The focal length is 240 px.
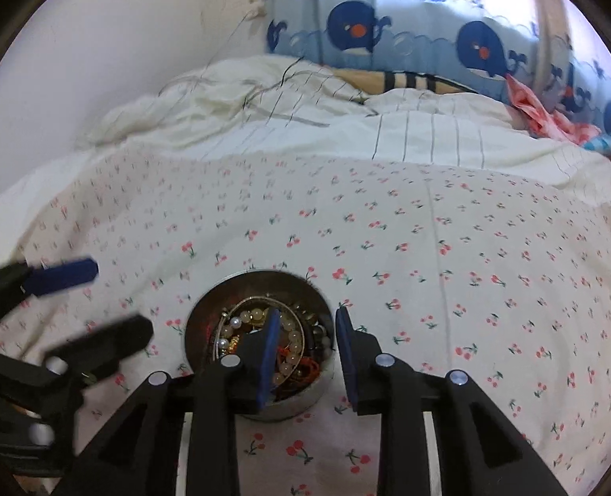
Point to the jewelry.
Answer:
[251,327]

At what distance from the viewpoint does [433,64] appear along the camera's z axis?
587 millimetres

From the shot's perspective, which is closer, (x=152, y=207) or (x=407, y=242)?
(x=407, y=242)

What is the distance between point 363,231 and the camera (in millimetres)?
250

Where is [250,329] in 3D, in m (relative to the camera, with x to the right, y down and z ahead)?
(-0.037, 0.054, 0.154)

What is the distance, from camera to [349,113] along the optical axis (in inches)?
21.63

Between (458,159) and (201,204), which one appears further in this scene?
(458,159)

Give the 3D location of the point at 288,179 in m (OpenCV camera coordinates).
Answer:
(-0.024, -0.096, 0.332)

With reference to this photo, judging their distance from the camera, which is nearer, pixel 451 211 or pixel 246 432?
pixel 246 432

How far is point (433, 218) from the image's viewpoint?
24.5 centimetres

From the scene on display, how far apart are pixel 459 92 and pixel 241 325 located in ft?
3.068

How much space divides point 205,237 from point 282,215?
0.090m

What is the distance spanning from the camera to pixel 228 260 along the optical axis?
0.769ft

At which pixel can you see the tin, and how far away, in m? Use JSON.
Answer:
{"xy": [202, 325], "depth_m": 0.148}

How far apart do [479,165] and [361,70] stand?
1.880 feet

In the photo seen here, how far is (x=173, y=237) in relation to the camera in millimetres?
254

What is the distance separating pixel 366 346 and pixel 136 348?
97 mm

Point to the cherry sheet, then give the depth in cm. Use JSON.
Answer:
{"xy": [426, 268], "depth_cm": 20.3}

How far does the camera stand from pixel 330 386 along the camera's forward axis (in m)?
0.146

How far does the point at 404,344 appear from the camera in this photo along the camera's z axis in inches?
6.14
